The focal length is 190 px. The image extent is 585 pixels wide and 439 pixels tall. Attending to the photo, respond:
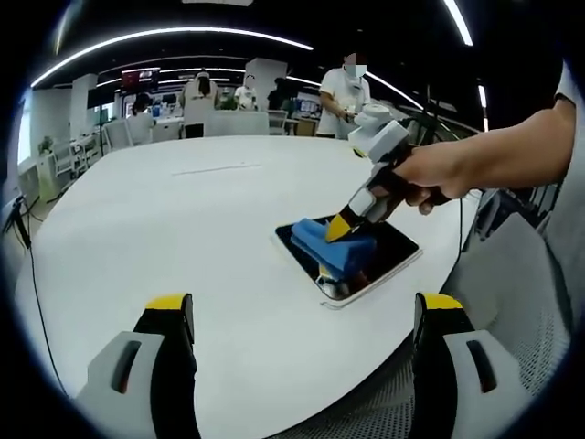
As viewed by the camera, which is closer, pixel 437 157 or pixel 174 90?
pixel 437 157

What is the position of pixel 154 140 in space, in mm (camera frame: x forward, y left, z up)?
(2012, 2083, 1131)

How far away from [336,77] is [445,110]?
4401 mm

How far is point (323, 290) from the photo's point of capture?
0.232 metres

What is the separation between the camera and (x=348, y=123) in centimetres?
160.5

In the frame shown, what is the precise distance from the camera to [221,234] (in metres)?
0.306

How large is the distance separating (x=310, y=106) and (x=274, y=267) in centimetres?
559.5

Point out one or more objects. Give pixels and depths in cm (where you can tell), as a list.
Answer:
- white table (183, 238): 27.9 cm
- rectangular mirror (388, 249)
- folded blue cleaning cloth (329, 245): 26.5 cm

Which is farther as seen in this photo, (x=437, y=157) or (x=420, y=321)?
(x=437, y=157)

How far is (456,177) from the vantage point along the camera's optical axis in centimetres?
16.7

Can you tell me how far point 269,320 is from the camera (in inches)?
7.51

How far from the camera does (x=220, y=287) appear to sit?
0.713 ft

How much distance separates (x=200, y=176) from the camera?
520 mm

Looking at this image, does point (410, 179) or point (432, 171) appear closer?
point (432, 171)

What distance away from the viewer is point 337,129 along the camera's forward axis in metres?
1.672

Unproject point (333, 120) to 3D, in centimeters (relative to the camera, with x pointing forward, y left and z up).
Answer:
(165.4, -31.0, 94.3)

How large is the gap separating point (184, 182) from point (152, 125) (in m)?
2.112

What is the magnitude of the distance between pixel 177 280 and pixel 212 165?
500 mm
